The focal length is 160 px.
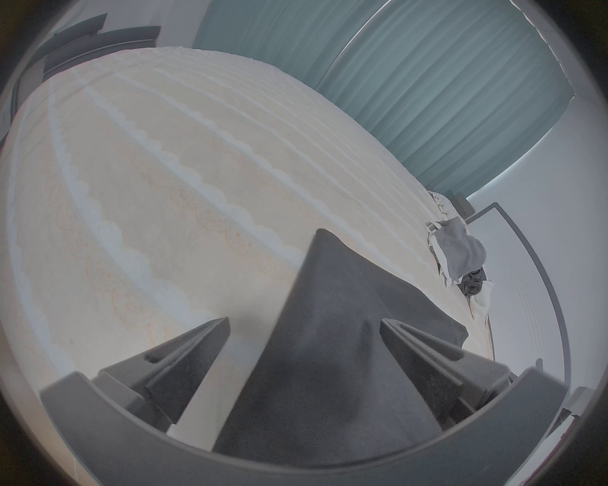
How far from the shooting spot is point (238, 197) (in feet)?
0.426

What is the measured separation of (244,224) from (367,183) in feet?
0.908

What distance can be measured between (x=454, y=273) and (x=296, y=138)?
1.548ft

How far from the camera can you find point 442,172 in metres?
1.146

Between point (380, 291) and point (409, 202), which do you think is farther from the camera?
point (409, 202)

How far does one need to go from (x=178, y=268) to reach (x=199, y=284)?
0.016 m

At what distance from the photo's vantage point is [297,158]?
21.0 centimetres

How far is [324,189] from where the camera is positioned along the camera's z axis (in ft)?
0.673

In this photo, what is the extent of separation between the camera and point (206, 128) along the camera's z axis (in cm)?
14.9

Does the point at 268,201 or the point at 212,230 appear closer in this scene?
the point at 212,230

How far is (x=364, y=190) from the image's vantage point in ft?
0.916

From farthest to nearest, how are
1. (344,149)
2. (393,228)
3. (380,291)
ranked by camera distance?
1. (344,149)
2. (393,228)
3. (380,291)

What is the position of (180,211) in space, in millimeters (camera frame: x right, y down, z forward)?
(-85, -22, 97)

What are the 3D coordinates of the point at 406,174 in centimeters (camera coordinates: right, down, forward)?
(57.6, -38.9, 79.1)

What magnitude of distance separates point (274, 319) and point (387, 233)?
21.8 cm

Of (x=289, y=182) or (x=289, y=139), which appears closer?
(x=289, y=182)

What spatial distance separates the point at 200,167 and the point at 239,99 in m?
0.219

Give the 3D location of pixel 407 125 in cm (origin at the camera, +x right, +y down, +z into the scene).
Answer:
(84.5, -95.7, 101.9)

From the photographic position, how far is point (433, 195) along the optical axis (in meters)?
1.015

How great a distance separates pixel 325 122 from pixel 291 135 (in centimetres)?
25.3

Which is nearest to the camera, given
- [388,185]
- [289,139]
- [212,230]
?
[212,230]

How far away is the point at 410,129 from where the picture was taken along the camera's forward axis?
1026mm

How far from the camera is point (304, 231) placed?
0.492ft
